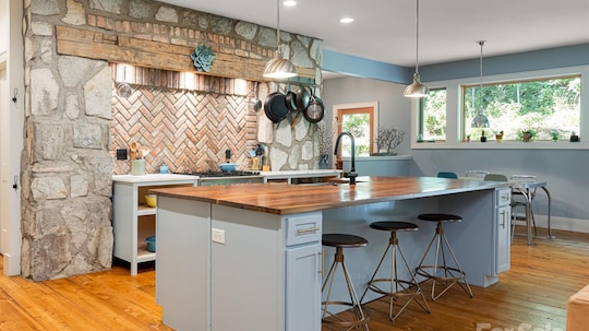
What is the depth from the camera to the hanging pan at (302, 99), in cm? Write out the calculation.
Edge pixels: (305, 87), (300, 111)
Physical size across the view ~ 32.1 cm
Size in pixels = sqrt((305 - 300)**2 + (111 - 87)**2) = 25 px
Focal length ~ 460 px
Depth = focal length * physical size / size in pixels = 460 * 32.1 / 25 = 590.6 cm
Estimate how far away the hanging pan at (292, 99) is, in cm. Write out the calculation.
Edge pixels: (290, 84), (292, 112)
Physical size across the view ~ 35.1 cm
Size in pixels = sqrt((292 - 290)**2 + (112 - 84)**2) = 28 px
Depth = focal length * physical size / size in pixels = 460 * 35.1 / 28 = 576.6 cm
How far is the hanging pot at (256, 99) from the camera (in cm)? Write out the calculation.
Edge pixels: (253, 82), (256, 112)
Physical size across the view ~ 39.0 cm
Size in pixels = sqrt((256 - 253)**2 + (112 - 82)**2) = 30 px
Depth = focal length * physical size / size in pixels = 460 * 39.0 / 30 = 598.0 cm
